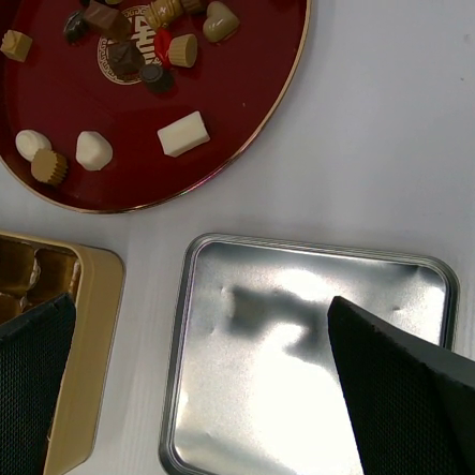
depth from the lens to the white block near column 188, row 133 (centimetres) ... 32
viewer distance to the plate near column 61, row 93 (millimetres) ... 381
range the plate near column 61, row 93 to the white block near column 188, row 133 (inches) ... 6
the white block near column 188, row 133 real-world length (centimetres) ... 4
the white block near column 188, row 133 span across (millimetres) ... 24
